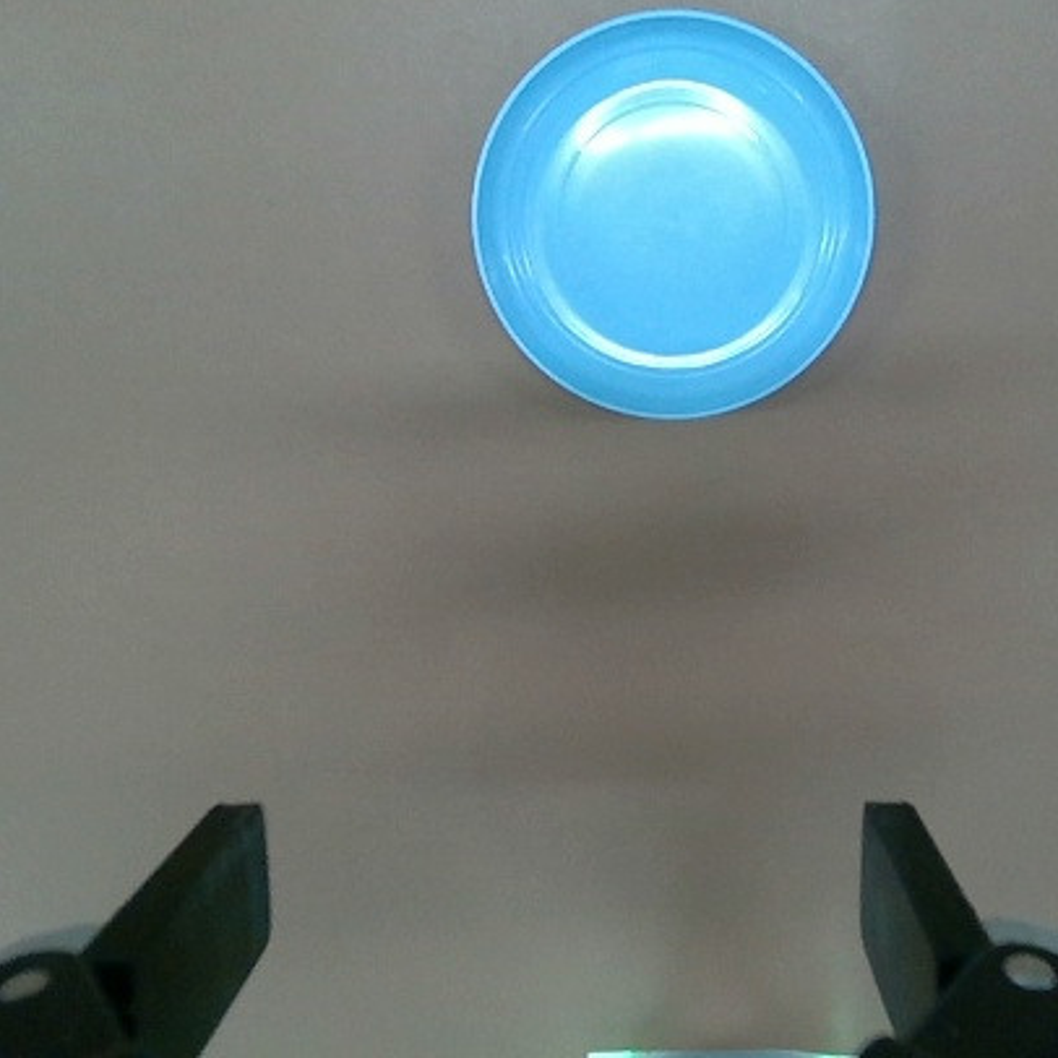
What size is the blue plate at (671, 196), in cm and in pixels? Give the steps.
True span ≈ 19.6 cm
Opposite edges: (674, 11), (674, 418)
Span in the image = 418 − 11 = 407 px
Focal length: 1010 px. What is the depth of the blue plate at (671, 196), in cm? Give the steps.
Depth = focal length × true span ÷ span in the image = 1010 × 19.6 ÷ 407 = 48.6 cm
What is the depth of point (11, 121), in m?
0.514
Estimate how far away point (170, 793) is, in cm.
61.4
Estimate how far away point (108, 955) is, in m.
0.112
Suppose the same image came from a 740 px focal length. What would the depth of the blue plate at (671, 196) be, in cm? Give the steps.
Depth = focal length × true span ÷ span in the image = 740 × 19.6 ÷ 407 = 35.6 cm
